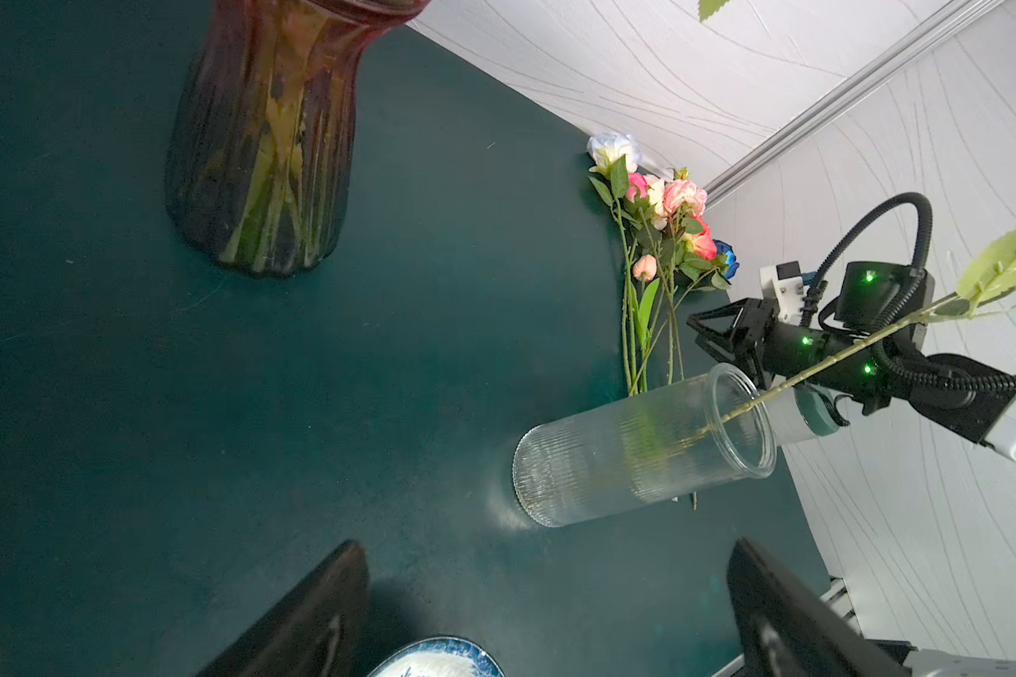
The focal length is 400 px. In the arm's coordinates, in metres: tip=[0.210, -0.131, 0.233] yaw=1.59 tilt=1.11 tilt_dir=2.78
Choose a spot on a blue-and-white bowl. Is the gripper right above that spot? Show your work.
Blue-and-white bowl: at (439, 673)
Going straight down, the gripper lands at: (329, 576)
Error right in the image ≈ 0.069 m
Error up in the image ≈ -0.050 m
Image right, in the arm's axes = (cos(yaw), sin(yaw)) = (cos(1.59), sin(1.59)) = (-0.019, 1.000)
Image up, in the arm's axes = (-sin(yaw), cos(yaw)) = (-1.000, -0.019)
Move = error right × image right + error up × image up = 0.069 × (-0.019, 1.000) + (-0.050) × (-1.000, -0.019) = (0.049, 0.070) m
New position = tip + move = (0.210, -0.131) + (0.049, 0.070) = (0.259, -0.061) m
Length of the move = √(0.049² + 0.070²) = 0.085 m
Lined up (within 0.02 m)? 0.085 ≥ 0.02, so no
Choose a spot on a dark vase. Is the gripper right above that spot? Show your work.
Dark vase: at (263, 131)
Going straight down, the gripper lands at: (329, 576)
Error right in the image ≈ -0.104 m
Error up in the image ≈ 0.192 m
Image right, in the arm's axes = (cos(yaw), sin(yaw)) = (cos(1.59), sin(1.59)) = (-0.019, 1.000)
Image up, in the arm's axes = (-sin(yaw), cos(yaw)) = (-1.000, -0.019)
Move = error right × image right + error up × image up = -0.104 × (-0.019, 1.000) + 0.192 × (-1.000, -0.019) = (-0.190, -0.108) m
New position = tip + move = (0.210, -0.131) + (-0.190, -0.108) = (0.020, -0.239) m
Length of the move = √((-0.190)² + (-0.108)²) = 0.219 m
Lined up (within 0.02 m)? 0.219 ≥ 0.02, so no
